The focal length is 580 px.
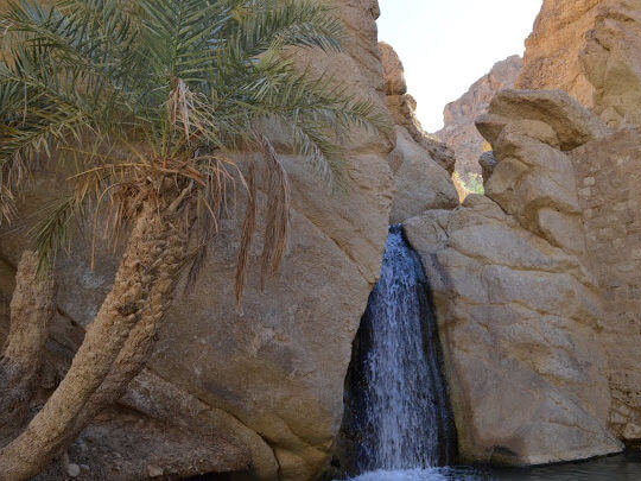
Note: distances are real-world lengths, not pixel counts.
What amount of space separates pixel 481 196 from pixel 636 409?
456 cm

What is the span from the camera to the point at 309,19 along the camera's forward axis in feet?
21.4

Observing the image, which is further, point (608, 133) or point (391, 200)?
point (608, 133)

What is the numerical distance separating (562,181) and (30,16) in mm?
8912

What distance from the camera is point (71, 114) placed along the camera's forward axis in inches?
214

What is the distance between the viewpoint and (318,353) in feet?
24.2

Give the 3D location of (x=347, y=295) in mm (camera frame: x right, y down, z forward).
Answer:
(362, 741, 7843)

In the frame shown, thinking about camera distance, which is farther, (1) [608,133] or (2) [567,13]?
(2) [567,13]

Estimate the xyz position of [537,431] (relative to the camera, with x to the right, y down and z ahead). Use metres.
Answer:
(3.30, 2.91, 8.81)

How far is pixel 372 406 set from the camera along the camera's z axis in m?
9.08

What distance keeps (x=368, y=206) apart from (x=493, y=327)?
3111mm

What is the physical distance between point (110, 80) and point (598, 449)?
28.3ft

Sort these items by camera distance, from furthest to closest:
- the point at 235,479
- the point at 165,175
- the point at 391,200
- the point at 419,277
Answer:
the point at 419,277
the point at 391,200
the point at 235,479
the point at 165,175

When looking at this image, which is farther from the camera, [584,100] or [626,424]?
[584,100]

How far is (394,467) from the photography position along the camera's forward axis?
28.7 ft

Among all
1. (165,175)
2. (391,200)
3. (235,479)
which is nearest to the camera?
(165,175)

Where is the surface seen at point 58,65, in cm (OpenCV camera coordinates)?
(-255, -170, 564)

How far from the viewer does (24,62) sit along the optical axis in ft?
17.6

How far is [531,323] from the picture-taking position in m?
9.56

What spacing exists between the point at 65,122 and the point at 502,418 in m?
7.39

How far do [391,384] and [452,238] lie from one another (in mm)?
3018

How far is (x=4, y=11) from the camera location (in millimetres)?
7301

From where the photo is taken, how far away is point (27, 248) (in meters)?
6.08
